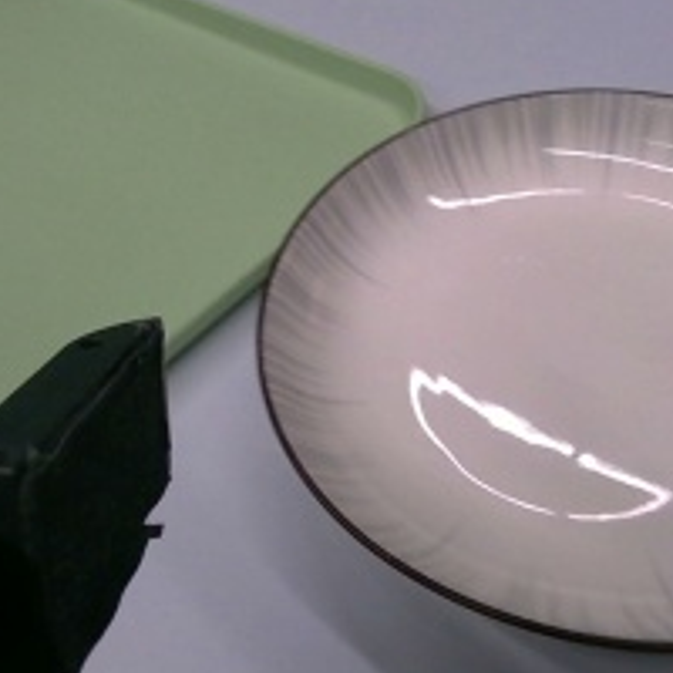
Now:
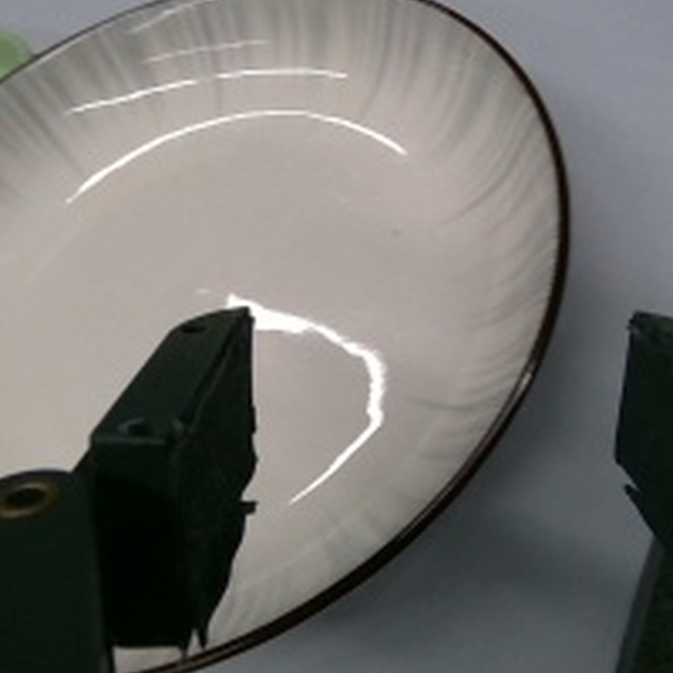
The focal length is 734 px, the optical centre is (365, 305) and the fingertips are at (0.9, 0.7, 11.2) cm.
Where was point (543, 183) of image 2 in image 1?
out of view
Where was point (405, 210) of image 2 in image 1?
out of view
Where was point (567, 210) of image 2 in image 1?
out of view
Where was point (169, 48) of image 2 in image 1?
[575, 127]
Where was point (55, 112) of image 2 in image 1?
[464, 155]
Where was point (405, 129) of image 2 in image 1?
out of view
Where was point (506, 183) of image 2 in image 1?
out of view
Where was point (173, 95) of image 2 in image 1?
[564, 163]
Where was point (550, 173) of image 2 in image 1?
out of view
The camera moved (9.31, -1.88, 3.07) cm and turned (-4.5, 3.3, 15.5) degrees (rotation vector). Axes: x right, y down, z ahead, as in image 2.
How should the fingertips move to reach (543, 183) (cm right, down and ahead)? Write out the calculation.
Same point in image 1: out of view, so can't triangulate
Depth by eye ~ 14.5 cm
Right of the camera = (x - centre x) * depth / focal length = (543 - 365) * 14.5 / 734 = 3.5 cm
Down from the camera = (y - centre y) * depth / focal length = (183 - 305) * 14.5 / 734 = -2.4 cm
Offset = (right, down, depth) - fingertips = (3.5, -2.4, 14.5) - (0.9, 0.7, 11.2) = (2.6, -3.1, 3.3) cm
Between the fingers? no
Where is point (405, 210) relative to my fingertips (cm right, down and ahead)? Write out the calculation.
Same point in image 1: out of view, so can't triangulate
Depth by eye ~ 18.1 cm
Right of the camera = (x - centre x) * depth / focal length = (405 - 365) * 18.1 / 734 = 1.0 cm
Down from the camera = (y - centre y) * depth / focal length = (210 - 305) * 18.1 / 734 = -2.3 cm
Offset = (right, down, depth) - fingertips = (1.0, -2.3, 18.1) - (0.9, 0.7, 11.2) = (0.1, -3.0, 6.9) cm
Between the fingers? no
